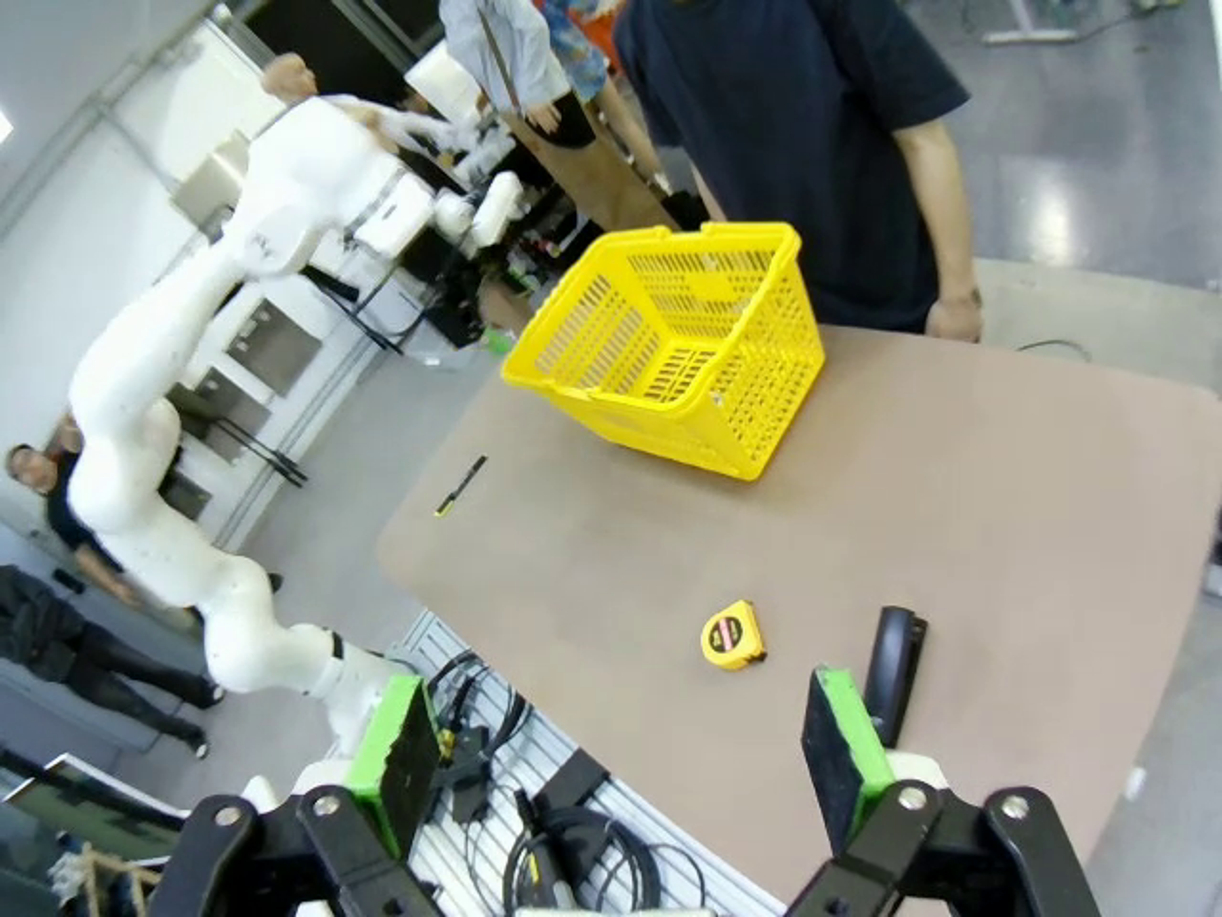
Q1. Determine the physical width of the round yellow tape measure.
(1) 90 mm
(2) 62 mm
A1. 2

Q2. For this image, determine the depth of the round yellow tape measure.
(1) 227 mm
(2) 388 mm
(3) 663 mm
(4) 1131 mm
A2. 3

